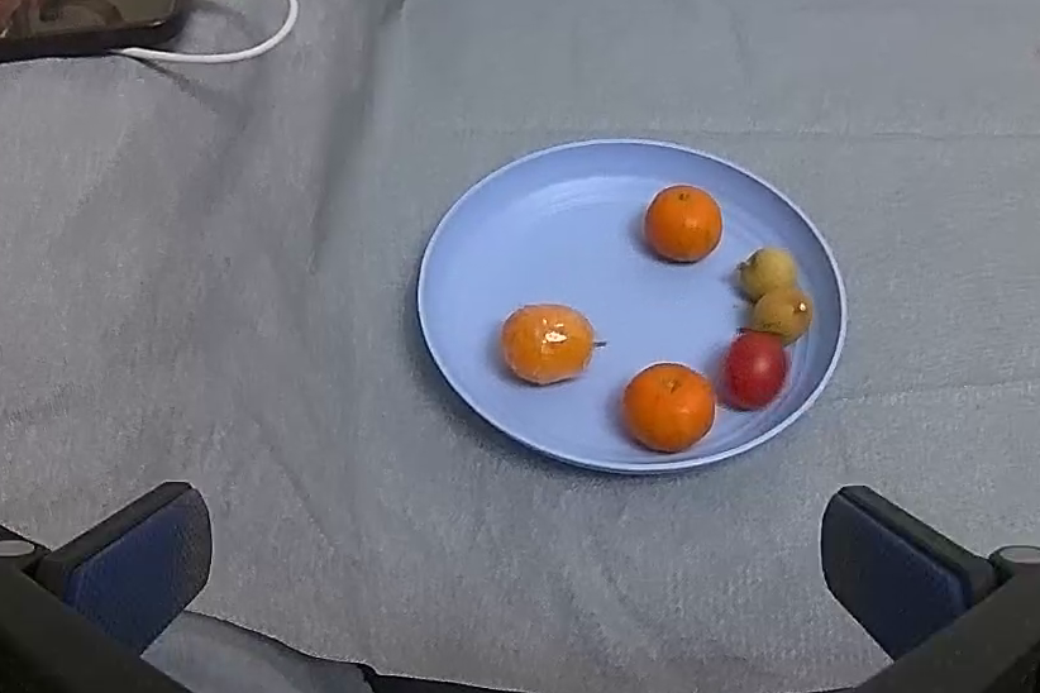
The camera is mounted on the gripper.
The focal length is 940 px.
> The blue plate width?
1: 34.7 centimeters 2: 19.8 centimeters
2
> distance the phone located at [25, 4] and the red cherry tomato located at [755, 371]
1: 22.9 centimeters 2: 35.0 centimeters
2
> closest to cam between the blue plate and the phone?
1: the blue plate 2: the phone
2
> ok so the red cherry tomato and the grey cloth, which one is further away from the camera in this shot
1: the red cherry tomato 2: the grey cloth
1
